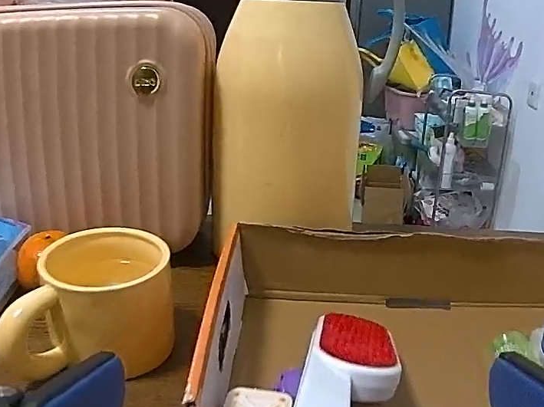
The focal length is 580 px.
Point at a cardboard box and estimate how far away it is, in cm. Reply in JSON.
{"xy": [445, 294], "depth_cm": 49.8}
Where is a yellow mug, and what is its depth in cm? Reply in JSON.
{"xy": [103, 294], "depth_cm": 34.8}
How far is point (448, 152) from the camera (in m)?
2.13
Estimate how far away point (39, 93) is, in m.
0.46
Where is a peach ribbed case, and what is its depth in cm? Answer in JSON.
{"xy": [31, 121], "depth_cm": 46.7}
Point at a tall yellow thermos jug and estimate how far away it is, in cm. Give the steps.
Pixel: (287, 111)
Endpoints: (215, 84), (363, 103)
Size in pixels = √((363 − 215)² + (103 − 84)²) = 149 px
Actual size ≈ 13.4 cm
Depth = focal length × actual size / size in pixels = 580 × 13.4 / 149 = 52.2 cm
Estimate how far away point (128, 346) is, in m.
0.37
